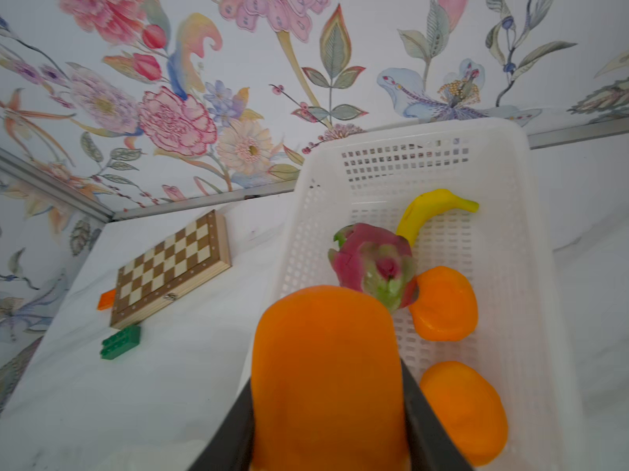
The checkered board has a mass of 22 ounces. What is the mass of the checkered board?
22 ounces
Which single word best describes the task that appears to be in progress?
Sorting
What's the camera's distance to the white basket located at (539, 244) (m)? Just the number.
0.211
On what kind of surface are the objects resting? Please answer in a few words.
A white, marble-patterned surface.
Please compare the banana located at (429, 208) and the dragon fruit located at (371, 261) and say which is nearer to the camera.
dragon fruit
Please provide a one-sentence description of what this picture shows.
A gripper holds a rounded orange object near a white perforated basket containing a banana, a dragon fruit and orange fruits, with a small checkered board and other small items nearby.
